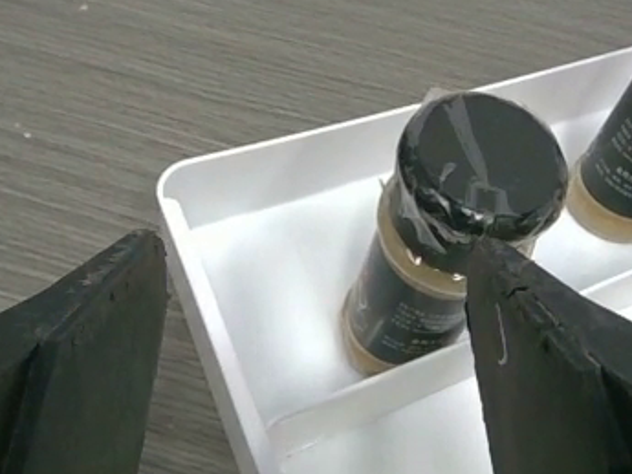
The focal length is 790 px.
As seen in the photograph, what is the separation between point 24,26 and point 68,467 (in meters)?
0.279

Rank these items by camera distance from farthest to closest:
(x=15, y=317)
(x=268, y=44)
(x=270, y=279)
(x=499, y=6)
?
(x=499, y=6)
(x=268, y=44)
(x=270, y=279)
(x=15, y=317)

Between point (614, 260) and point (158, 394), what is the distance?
17.3 centimetres

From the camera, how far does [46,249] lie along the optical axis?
0.913 feet

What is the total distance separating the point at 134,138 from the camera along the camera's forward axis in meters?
0.307

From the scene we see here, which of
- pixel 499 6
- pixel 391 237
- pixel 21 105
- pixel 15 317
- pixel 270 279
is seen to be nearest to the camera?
pixel 15 317

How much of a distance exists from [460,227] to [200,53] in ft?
0.626

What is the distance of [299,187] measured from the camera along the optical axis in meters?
0.291

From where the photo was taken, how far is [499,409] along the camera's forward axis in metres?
0.125

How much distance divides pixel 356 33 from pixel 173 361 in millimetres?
170

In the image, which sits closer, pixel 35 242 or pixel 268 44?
pixel 35 242

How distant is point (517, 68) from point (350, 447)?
0.189m

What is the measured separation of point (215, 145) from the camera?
0.309 meters

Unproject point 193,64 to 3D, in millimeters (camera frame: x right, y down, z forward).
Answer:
(-52, -73, 329)

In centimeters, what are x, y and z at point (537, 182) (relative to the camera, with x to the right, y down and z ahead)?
(5.1, -1.3, 18.1)

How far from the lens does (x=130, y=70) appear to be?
32.4 cm

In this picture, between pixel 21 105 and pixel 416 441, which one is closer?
pixel 416 441

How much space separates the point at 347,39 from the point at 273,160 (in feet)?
0.334

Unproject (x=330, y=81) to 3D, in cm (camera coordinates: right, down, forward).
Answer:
(0.6, -6.7, 33.3)

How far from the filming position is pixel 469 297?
0.147 m

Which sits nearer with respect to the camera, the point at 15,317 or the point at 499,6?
the point at 15,317

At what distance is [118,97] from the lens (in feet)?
1.036

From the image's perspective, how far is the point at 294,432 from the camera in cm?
23.5
